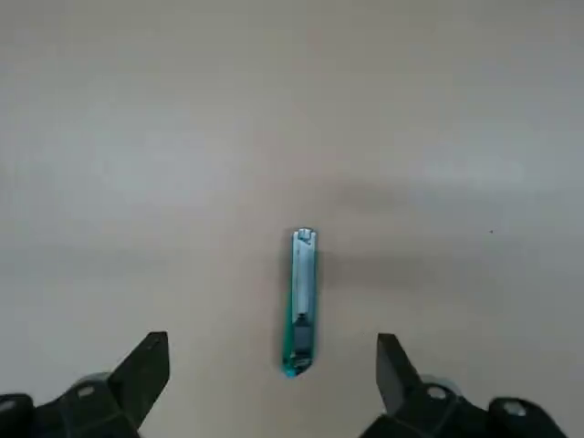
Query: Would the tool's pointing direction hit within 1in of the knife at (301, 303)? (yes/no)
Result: No
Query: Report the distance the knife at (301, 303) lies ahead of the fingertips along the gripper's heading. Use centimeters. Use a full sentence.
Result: The along-axis distance from the fingertips to the knife at (301, 303) works out to 22.3cm.
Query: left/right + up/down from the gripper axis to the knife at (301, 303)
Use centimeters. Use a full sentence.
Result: The alignment correction needed for the knife at (301, 303) in the gripper's frame is 1.3cm right and 6.4cm down.
